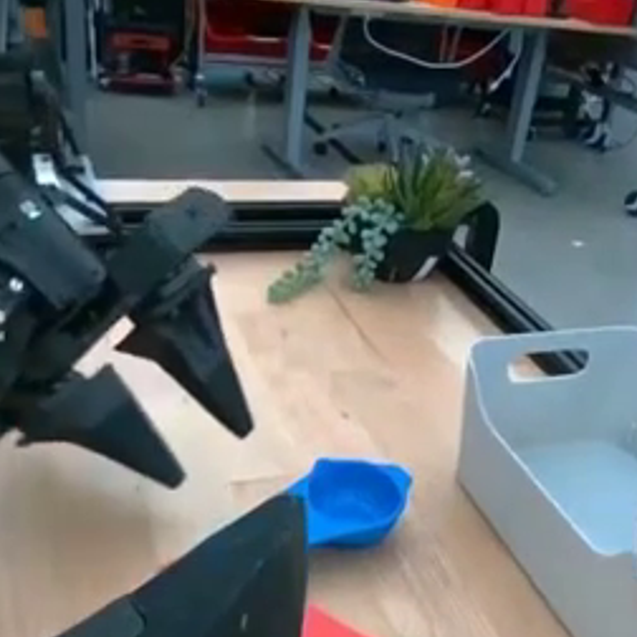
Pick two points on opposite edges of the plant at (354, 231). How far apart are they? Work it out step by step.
True span ≈ 18.5 cm
Opposite edges: (268, 290), (461, 159)
Apparent span = √((461 − 268)² + (290 − 159)²) = 233 px
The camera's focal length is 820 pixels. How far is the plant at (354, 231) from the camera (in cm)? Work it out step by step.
Distance = focal length × true span / apparent span = 820 × 18.5 / 233 = 65.1 cm
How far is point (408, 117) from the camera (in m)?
3.959
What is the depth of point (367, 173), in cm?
68.8
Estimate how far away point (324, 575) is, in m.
0.401
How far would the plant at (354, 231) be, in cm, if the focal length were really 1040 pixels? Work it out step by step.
Distance = focal length × true span / apparent span = 1040 × 18.5 / 233 = 82.6 cm
